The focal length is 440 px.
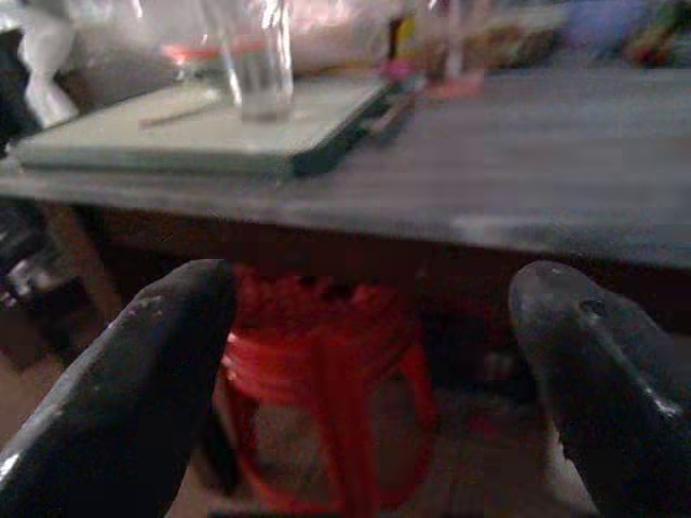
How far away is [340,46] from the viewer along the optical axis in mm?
539

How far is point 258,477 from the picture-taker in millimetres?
808

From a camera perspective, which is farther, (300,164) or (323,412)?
(323,412)

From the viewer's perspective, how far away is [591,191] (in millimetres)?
295

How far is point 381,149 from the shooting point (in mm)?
399

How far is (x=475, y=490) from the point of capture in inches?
33.08

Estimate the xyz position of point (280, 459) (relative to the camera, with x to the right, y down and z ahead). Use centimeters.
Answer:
(-14.5, 41.6, 90.9)

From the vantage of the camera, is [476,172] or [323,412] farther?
[323,412]

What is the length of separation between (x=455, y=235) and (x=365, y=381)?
0.34m

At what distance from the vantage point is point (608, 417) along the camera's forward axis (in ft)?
0.22

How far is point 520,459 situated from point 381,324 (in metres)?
0.52

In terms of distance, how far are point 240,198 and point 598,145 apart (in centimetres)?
29.2

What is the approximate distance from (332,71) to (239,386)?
0.42 m

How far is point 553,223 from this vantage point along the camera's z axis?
10.55 inches

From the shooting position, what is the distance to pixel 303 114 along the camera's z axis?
1.413ft

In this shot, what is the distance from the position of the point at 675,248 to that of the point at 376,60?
1.408 feet

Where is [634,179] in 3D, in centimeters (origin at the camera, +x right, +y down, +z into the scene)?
(19.6, -5.4, 30.3)

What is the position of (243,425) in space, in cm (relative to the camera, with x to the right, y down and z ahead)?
(-18.1, 28.5, 74.7)

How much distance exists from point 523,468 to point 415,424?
222 millimetres

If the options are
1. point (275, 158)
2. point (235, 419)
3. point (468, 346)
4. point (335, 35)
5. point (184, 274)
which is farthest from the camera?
point (468, 346)

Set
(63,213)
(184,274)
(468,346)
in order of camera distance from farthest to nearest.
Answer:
1. (468,346)
2. (63,213)
3. (184,274)

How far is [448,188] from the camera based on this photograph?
323 mm
